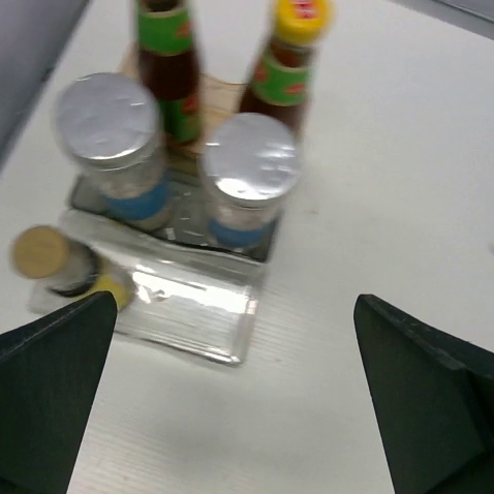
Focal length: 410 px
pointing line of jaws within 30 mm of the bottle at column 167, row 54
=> No.
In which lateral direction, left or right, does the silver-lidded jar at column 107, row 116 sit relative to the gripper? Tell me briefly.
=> Easy: left.
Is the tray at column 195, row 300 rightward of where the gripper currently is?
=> No.
